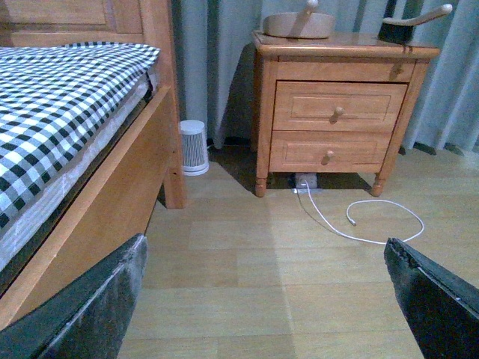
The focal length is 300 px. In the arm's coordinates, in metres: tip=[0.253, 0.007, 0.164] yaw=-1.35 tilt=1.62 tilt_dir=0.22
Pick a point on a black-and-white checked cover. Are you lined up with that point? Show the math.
Black-and-white checked cover: pixel (52, 105)
Where the gripper would land, going straight down: below the image
Gap right in the image ≈ -0.231 m
Gap up in the image ≈ 0.281 m
Image right, in the arm's axes = (cos(yaw), sin(yaw)) = (cos(-1.35), sin(-1.35)) = (0.219, -0.976)
Image up, in the arm's axes = (-sin(yaw), cos(yaw)) = (0.976, 0.219)
Move = gap right × image right + gap up × image up = -0.231 × (0.219, -0.976) + 0.281 × (0.976, 0.219) = (0.224, 0.287) m
Target = tip + move = (0.253, 0.007) + (0.224, 0.287) = (0.477, 0.294) m
Length of the move = √(0.224² + 0.287²) = 0.364 m
Lined up (within 0.02 m)? 0.364 ≥ 0.02, so no
